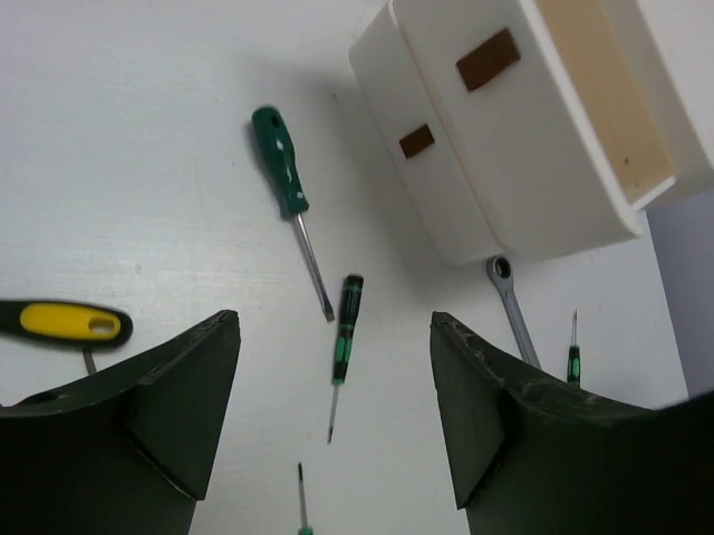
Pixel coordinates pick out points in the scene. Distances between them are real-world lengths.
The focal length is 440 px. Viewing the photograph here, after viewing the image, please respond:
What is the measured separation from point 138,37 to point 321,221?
0.710 feet

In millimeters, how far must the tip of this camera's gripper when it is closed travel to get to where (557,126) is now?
196

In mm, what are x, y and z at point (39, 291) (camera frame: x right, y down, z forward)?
(-207, 13, 291)

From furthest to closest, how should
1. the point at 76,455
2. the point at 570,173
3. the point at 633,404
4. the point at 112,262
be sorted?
the point at 633,404 → the point at 112,262 → the point at 570,173 → the point at 76,455

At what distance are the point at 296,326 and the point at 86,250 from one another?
16.9 cm

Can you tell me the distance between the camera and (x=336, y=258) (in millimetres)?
411

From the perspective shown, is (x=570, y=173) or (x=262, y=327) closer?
(x=570, y=173)

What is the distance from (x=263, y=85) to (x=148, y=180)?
0.481 ft

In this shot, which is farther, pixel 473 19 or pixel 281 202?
pixel 281 202

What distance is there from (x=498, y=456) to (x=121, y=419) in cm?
6.7

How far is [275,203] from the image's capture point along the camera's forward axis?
39.1cm

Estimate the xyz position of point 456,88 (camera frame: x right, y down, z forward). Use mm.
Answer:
(73, -123, 293)

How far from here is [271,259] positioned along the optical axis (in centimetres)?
37.9

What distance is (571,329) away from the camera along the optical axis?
565 mm

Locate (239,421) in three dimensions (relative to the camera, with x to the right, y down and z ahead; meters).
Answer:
(-0.085, 0.116, 0.338)

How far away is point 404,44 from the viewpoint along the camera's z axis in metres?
0.412

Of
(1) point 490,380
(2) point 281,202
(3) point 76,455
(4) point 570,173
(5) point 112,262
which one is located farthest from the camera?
(2) point 281,202

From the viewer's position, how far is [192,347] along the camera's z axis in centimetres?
10.6

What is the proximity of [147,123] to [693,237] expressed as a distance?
829 mm

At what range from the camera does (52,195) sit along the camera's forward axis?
30.7cm

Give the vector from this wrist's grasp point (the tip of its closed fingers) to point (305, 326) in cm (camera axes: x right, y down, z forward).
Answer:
(-3.2, 3.0, 23.2)

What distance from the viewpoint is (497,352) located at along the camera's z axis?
0.340 ft

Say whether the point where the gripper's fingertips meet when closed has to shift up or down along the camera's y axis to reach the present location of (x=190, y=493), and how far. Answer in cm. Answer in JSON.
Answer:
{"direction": "down", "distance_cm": 3.7}

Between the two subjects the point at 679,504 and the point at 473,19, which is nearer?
the point at 679,504

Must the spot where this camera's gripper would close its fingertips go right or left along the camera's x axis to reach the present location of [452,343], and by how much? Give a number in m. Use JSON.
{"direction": "right", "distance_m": 0.032}

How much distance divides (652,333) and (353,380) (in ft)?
1.741

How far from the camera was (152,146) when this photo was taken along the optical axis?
1.141 feet
